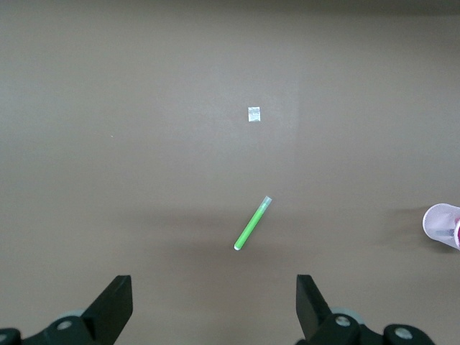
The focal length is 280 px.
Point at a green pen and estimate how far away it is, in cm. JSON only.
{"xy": [240, 242], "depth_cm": 58.8}
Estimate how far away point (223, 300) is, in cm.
61.2
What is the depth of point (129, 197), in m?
0.596
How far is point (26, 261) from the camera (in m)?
0.610
